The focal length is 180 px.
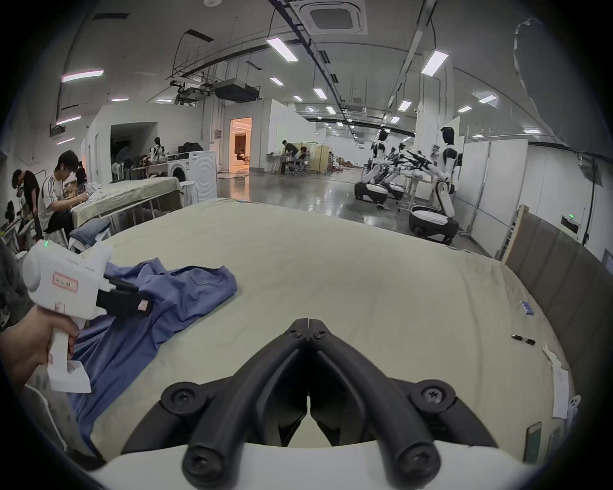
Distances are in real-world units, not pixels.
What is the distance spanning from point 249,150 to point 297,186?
374.5cm

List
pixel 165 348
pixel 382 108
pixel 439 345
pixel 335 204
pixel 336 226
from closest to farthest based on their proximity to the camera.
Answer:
pixel 165 348 → pixel 439 345 → pixel 336 226 → pixel 335 204 → pixel 382 108

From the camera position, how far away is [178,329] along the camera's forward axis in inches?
10.30

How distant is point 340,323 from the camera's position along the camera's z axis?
0.34 m

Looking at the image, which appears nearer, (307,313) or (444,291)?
(307,313)

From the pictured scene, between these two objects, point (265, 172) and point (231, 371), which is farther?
point (265, 172)

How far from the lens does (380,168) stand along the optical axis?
333.5cm

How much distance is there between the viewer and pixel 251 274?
1.485ft

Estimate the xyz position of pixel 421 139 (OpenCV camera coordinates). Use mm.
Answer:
(3559, -3257, 4250)

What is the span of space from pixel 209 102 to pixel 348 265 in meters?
8.43

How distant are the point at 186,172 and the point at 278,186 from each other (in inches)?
106.25

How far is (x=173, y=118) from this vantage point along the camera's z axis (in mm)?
4372

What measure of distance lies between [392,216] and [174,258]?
3.16 m

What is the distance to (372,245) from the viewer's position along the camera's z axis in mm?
681

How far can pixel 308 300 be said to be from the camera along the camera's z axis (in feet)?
1.27

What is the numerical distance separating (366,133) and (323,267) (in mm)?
7932

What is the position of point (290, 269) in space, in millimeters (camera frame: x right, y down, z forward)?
(-43, 65, 493)

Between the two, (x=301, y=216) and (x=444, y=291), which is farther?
(x=301, y=216)

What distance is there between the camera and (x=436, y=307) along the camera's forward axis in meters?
0.38

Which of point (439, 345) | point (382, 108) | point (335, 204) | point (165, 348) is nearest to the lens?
point (165, 348)

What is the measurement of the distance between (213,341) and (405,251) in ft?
2.33

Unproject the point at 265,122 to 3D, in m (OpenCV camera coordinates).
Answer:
(-1.596, -4.810, 5.921)

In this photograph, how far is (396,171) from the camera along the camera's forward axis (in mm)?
4203
